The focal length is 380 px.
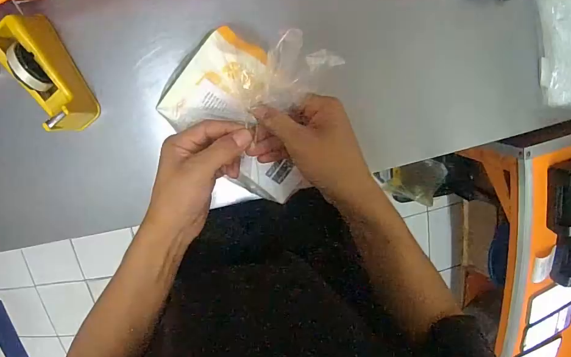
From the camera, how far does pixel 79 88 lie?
0.48 metres

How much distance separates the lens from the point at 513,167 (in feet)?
2.04

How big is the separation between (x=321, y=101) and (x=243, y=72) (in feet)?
0.28

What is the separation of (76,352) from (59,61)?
1.332ft

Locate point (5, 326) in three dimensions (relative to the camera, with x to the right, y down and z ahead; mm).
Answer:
(-1447, 820, 1479)

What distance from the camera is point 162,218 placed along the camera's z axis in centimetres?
32.4

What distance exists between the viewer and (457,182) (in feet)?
3.60

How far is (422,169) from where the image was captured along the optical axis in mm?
1115

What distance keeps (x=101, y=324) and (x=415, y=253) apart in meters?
0.32

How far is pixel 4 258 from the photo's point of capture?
4.518 ft

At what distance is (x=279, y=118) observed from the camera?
13.03 inches

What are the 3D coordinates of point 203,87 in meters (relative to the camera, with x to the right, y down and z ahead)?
(-0.083, -0.095, 0.375)

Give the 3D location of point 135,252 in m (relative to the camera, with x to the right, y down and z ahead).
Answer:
(-0.141, 0.071, 0.331)

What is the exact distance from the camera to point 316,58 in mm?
319

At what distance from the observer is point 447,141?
0.60 meters
